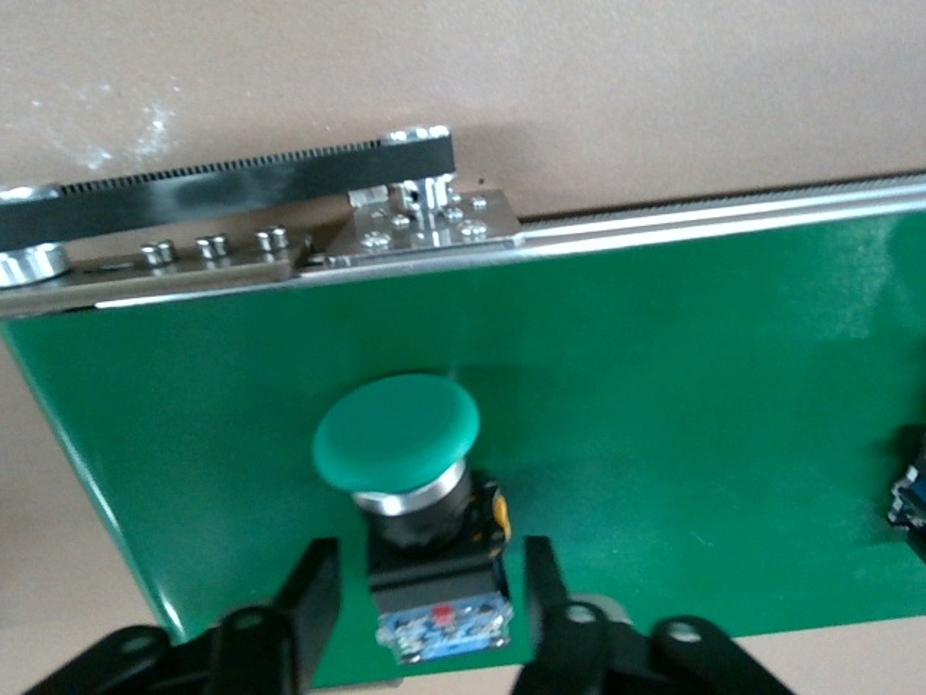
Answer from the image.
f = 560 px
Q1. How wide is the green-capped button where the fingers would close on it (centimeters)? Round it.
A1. 4 centimeters.

